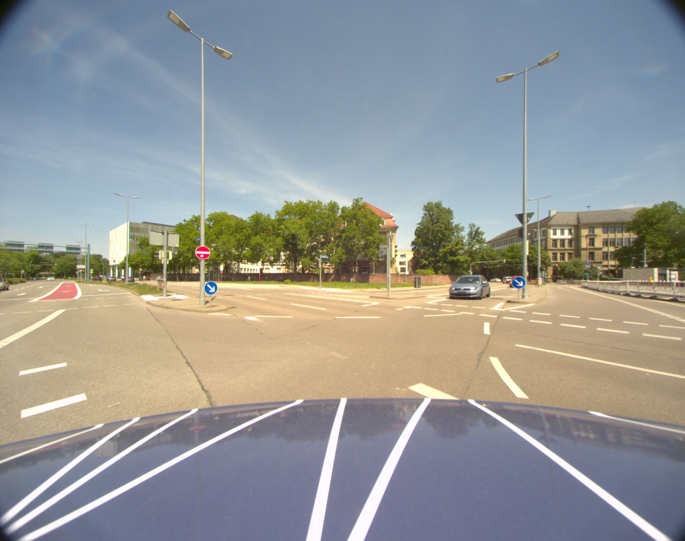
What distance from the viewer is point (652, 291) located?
53.2ft

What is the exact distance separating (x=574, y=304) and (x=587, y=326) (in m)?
6.73

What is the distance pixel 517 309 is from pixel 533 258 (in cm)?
8812

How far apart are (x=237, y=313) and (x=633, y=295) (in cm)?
2820

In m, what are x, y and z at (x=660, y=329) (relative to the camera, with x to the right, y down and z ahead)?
(8.59, 1.60, 6.62)

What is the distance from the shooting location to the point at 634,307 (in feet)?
36.8

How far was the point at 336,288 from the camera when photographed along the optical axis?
27172 mm

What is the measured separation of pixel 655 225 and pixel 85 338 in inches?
3962

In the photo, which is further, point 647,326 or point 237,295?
point 237,295

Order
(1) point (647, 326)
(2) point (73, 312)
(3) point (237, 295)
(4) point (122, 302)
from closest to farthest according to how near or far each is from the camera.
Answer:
(1) point (647, 326), (2) point (73, 312), (4) point (122, 302), (3) point (237, 295)

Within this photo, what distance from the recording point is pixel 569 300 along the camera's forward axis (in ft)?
47.3

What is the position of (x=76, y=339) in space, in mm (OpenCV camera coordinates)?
(-7168, 1869, 6693)

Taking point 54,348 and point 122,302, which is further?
point 122,302

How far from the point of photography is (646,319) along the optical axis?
8.25 meters

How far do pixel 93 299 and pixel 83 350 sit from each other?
16701mm

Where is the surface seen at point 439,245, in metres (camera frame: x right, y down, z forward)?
(26.18, -6.58, 67.24)

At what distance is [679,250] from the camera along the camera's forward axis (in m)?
58.4

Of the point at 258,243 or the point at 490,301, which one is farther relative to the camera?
the point at 258,243

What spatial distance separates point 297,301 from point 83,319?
8.87m

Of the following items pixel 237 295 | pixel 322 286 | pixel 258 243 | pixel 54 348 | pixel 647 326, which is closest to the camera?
pixel 54 348

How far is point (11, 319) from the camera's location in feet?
33.5

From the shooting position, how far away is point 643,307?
1146 cm

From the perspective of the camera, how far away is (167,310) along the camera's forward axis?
11.3 m
